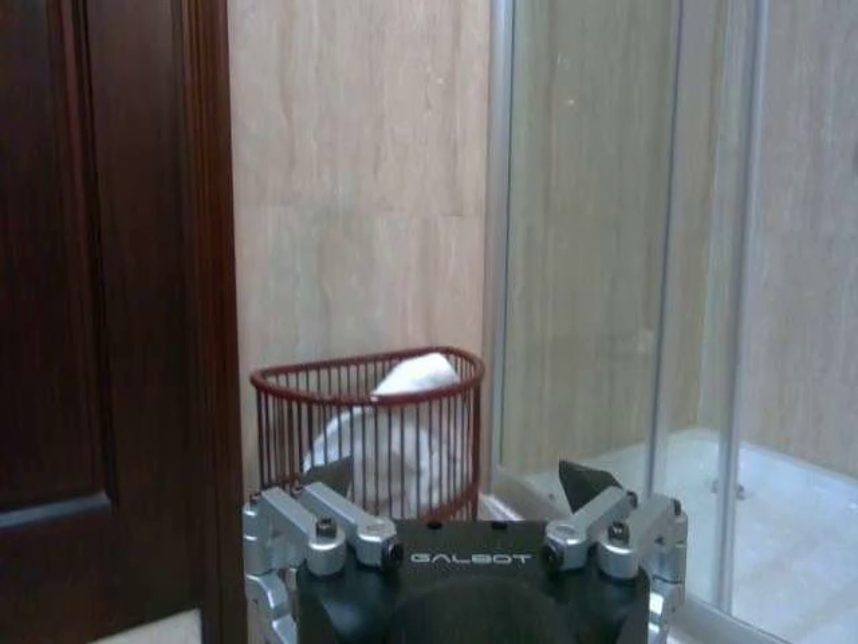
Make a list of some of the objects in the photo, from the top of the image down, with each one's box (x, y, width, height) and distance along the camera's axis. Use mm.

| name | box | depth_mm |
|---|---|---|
| dark wooden door | [0, 0, 244, 643] | 737 |
| glass shower enclosure | [487, 0, 371, 643] | 611 |
| red wire basket | [251, 347, 233, 174] | 607 |
| white towel | [303, 353, 165, 165] | 604 |

